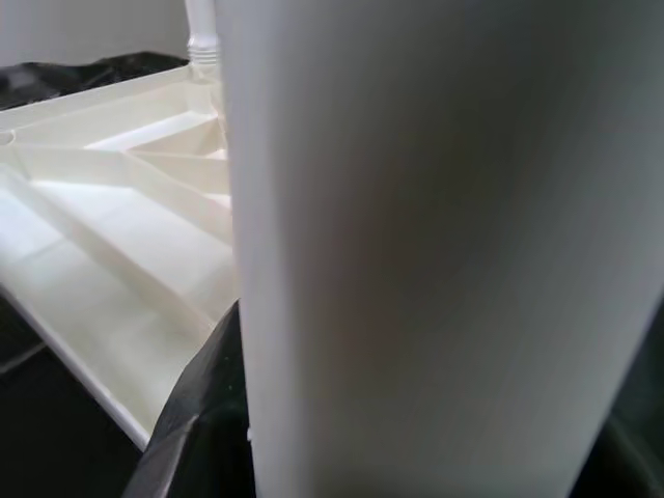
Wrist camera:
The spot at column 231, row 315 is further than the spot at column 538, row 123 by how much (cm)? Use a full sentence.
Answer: Seen from the camera, the spot at column 231, row 315 lies further off than the spot at column 538, row 123 by about 2.8 centimeters.
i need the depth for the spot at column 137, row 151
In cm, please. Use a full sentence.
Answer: The camera is separated from the spot at column 137, row 151 by 30.9 centimeters.
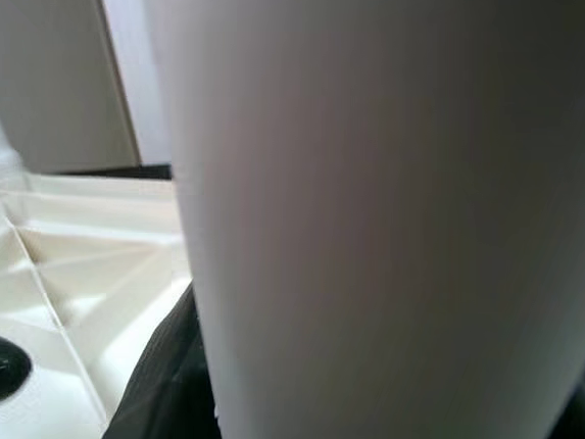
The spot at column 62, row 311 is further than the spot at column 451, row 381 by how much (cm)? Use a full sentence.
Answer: Seen from the camera, the spot at column 62, row 311 lies further off than the spot at column 451, row 381 by about 24.5 centimeters.
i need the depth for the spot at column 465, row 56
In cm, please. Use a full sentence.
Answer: The camera is separated from the spot at column 465, row 56 by 3.8 centimeters.
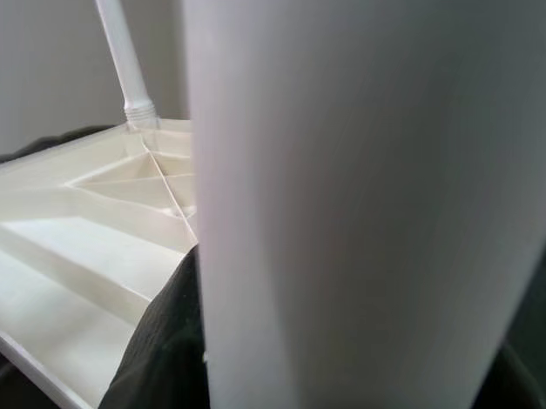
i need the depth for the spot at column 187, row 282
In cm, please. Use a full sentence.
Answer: The camera is separated from the spot at column 187, row 282 by 7.0 centimeters.
